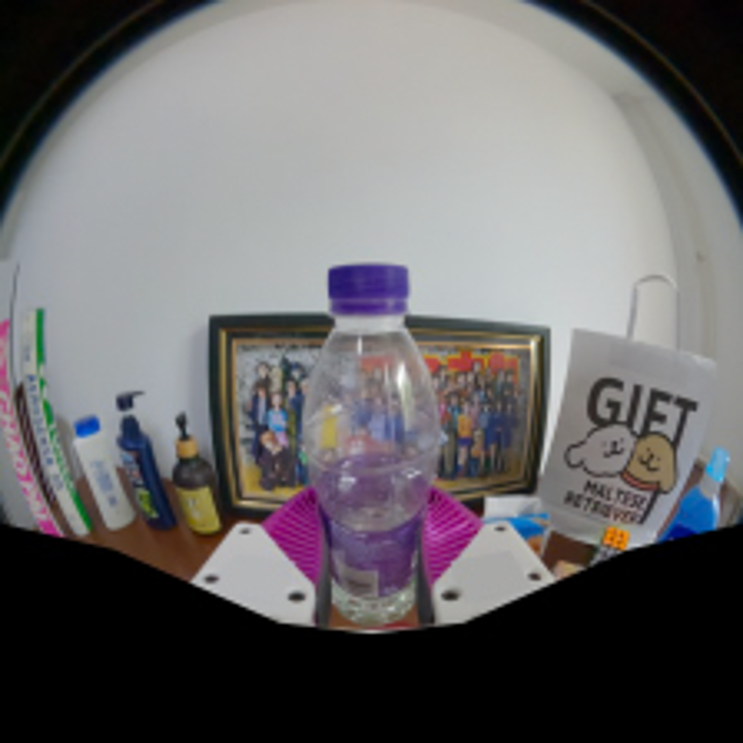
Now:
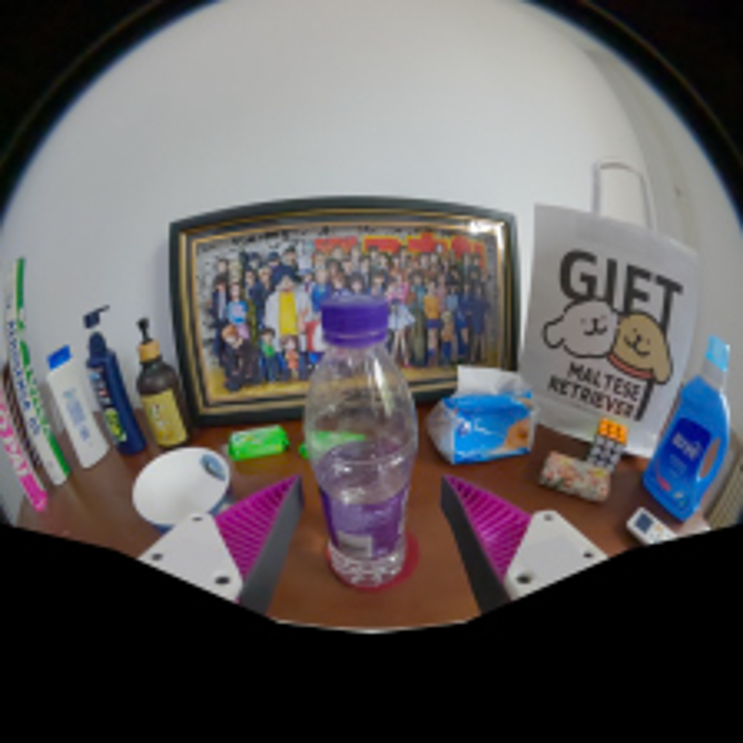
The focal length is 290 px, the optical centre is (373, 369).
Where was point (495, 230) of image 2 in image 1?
[530, 344]
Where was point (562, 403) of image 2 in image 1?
[575, 514]
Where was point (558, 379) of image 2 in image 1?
[574, 494]
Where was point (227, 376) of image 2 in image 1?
[263, 476]
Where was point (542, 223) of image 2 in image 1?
[578, 350]
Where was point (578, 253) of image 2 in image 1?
[608, 379]
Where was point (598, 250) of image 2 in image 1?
[626, 376]
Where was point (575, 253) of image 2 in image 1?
[605, 380]
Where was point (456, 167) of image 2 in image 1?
[496, 274]
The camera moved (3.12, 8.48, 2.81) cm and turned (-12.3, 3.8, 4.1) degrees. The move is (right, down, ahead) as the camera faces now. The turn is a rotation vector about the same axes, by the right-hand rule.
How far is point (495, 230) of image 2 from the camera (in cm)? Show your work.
Same point in image 1: (530, 344)
Lens distortion: too large to triangulate
Estimated depth ~ 45.5 cm
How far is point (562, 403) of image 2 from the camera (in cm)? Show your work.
Same point in image 1: (575, 514)
Lens distortion: too large to triangulate
Estimated depth ~ 38.2 cm
